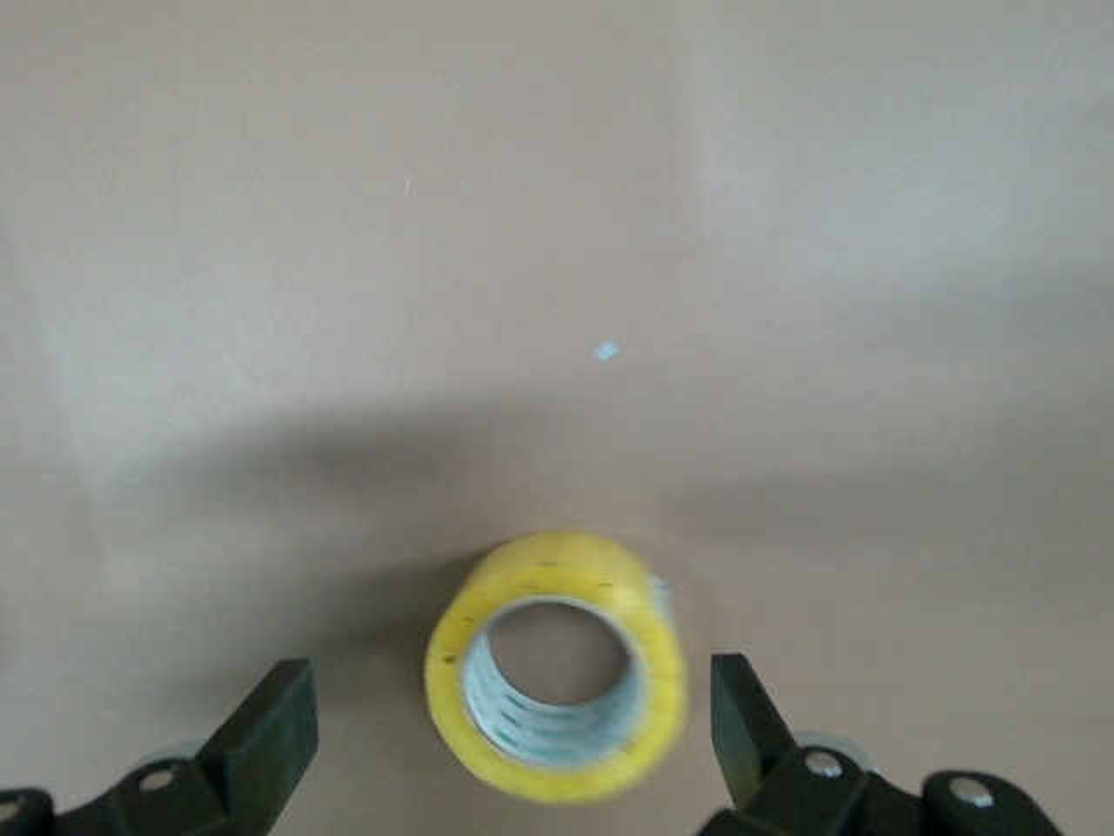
Question: please estimate depth for the yellow tape roll at pixel column 535, row 749
Use inches.
Answer: 12.0 in.

Question: What's the minimum gripper opening that fits around the yellow tape roll at pixel column 535, row 749 (inches)?
Answer: 4.4 in.

